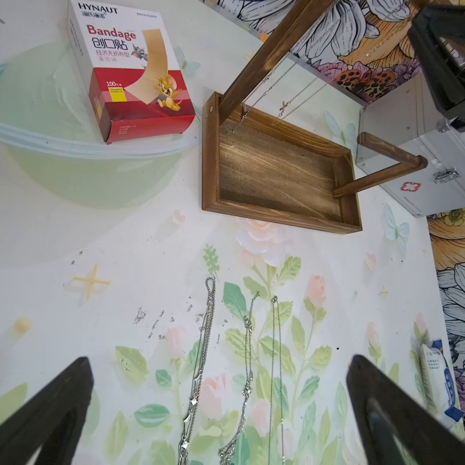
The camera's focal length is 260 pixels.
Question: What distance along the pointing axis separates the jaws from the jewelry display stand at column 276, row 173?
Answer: Approximately 359 mm

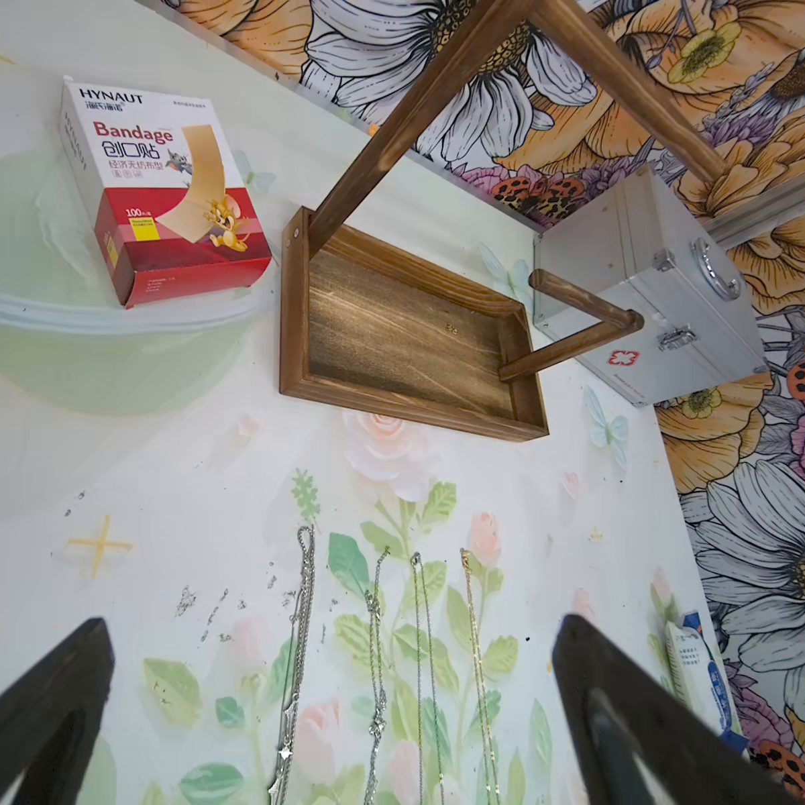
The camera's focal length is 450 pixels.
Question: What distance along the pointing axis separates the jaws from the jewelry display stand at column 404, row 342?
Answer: Approximately 361 mm

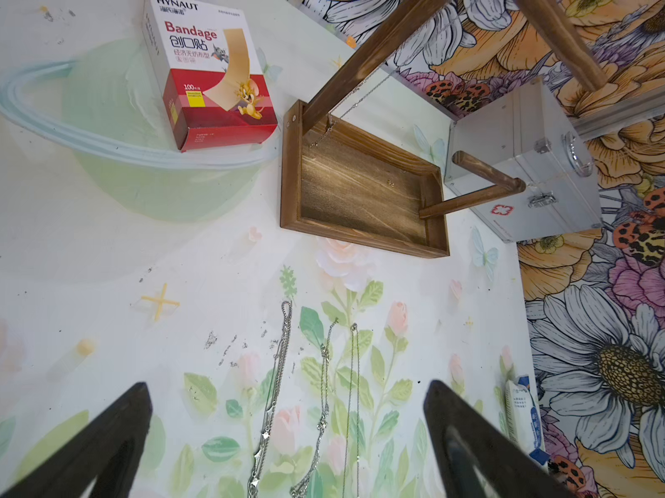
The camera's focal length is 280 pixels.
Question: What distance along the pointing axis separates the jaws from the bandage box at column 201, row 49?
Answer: Approximately 272 mm

